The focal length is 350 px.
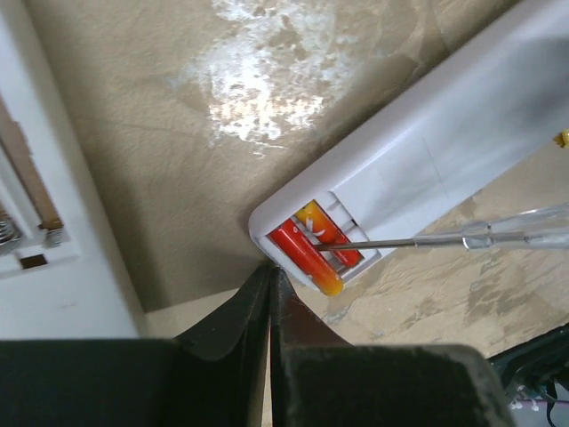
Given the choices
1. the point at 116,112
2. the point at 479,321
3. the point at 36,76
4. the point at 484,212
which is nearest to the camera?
the point at 36,76

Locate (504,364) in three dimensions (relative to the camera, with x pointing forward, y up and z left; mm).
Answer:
(346, -149, -216)

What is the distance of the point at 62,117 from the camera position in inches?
3.29

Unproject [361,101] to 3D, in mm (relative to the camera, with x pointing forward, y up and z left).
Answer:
(123, 41, -25)

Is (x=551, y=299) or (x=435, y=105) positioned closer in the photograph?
(x=435, y=105)

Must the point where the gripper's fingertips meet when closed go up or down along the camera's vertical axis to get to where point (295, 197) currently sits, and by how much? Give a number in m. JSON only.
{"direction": "up", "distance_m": 0.031}

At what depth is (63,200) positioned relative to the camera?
8.3cm

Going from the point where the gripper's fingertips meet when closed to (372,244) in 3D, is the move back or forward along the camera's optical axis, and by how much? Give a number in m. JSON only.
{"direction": "back", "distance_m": 0.021}

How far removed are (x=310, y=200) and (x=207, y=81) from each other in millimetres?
49

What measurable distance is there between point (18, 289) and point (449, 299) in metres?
0.230

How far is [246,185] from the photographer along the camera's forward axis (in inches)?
4.88

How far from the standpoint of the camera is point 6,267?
3.43 inches

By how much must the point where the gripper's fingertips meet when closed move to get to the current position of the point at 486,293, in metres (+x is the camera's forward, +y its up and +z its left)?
(0.100, -0.031, -0.150)

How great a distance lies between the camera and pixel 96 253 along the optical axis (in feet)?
0.306

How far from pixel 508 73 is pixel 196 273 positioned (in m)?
0.130

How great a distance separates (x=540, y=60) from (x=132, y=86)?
12.6 centimetres

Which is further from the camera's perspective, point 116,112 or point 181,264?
point 181,264

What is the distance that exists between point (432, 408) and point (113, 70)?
3.94 inches

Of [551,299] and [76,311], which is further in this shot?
[551,299]

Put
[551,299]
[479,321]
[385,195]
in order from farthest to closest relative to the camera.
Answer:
[551,299] → [479,321] → [385,195]

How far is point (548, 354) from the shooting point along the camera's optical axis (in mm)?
353

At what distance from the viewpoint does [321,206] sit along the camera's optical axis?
12.0 cm

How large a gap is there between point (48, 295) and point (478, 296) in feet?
0.838

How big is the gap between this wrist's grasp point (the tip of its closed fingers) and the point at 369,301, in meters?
0.074

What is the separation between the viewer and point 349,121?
12.6 cm

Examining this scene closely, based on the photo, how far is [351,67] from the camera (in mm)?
115

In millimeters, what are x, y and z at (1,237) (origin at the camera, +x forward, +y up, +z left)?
(87, -6, 74)
